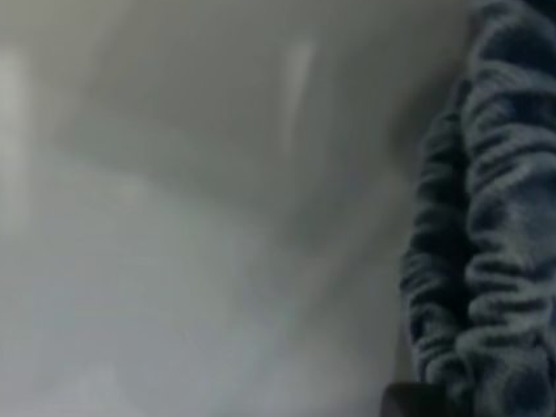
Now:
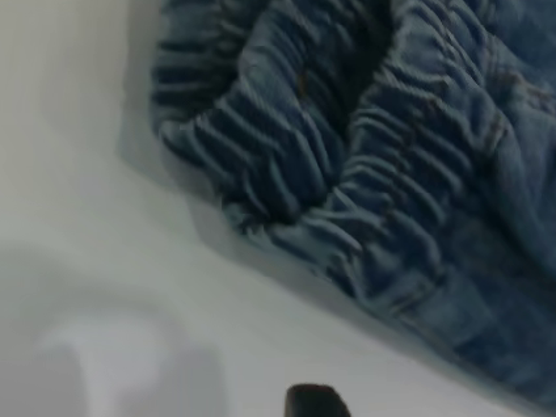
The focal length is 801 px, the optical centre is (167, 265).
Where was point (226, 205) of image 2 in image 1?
moved
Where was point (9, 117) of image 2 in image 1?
out of view
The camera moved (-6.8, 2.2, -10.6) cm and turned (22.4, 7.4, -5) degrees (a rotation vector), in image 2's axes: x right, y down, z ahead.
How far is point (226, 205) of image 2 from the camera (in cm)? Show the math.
In image 1: it moved, so can't triangulate
Depth by eye ≈ 22.5 cm
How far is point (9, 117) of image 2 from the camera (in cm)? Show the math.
In image 1: out of view, so can't triangulate
Depth by eye ≈ 22.8 cm
